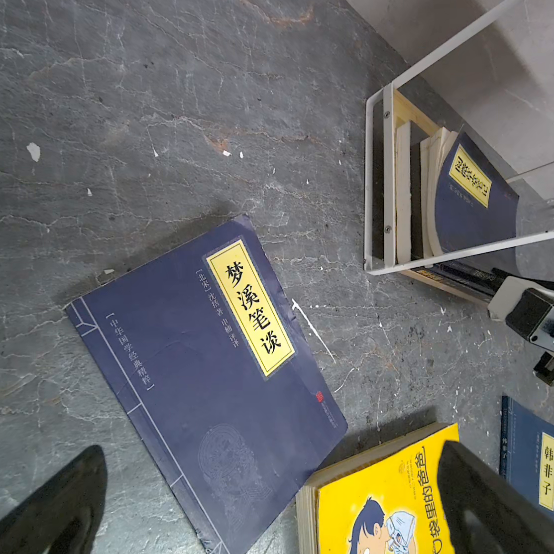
**Along the gripper's axis, how far is the navy book @ [190, 331] ahead of the jaws, in inches?**
4.8 inches

**Figure out if the end effector must move up or down in its own image frame to point at the yellow cartoon book @ [372, 524].**
down

**Which side of the fingers is the navy book @ [190, 331] on, and how far over, in inches?**
2.1 inches left

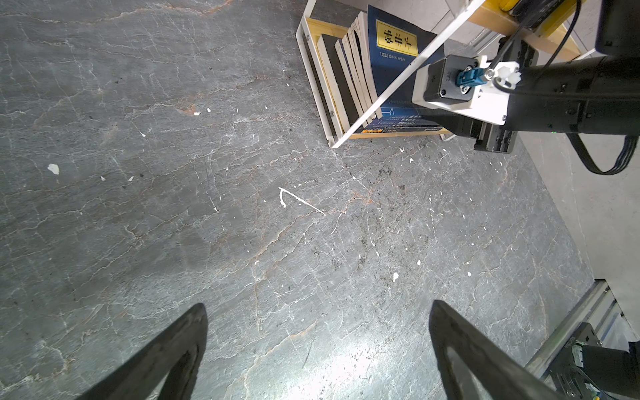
**Along the gripper's axis, how far is the yellow label @ [396, 39] ahead of the jaws, in inches?**
12.0 inches

**Figure out if the end effector must move up or down in its own image frame to point at the yellow label @ [396, 39].**
up

**Which side of the fingers is the yellow label @ [396, 39] on, and how far over, in inches?**
4.4 inches right

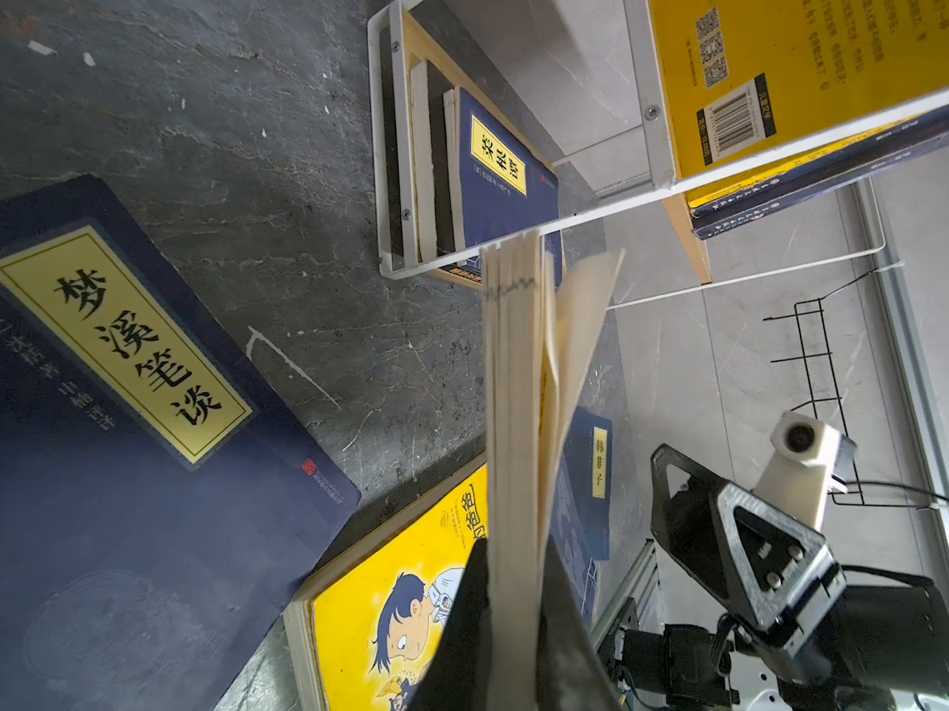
**Along the gripper's axis, how far is the yellow cartoon book @ [368, 611] ahead of the jaws, in inches?**
3.0 inches

**Figure out if the end effector must move up or down in its own image frame to point at the yellow cartoon book @ [368, 611].**
down

**Which side of the fingers is the navy book @ [150, 501] on, and how far over, in inches?**
5.6 inches left

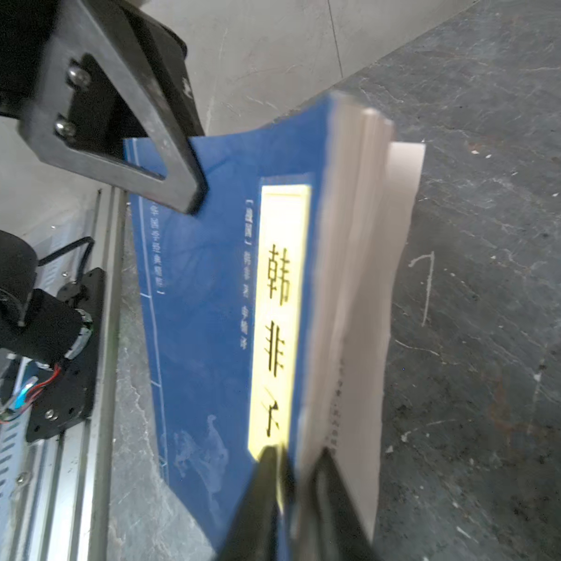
**Along the gripper's axis, how far is the book @ [267, 275] ahead of the jaws, in inches?**
1.1 inches

**Figure out if the end effector must move up or down in its own image frame to point at the yellow label @ [283, 203].**
up

**Which side of the fingers is the yellow label @ [283, 203] on, and how far over, in inches?**
0.1 inches left

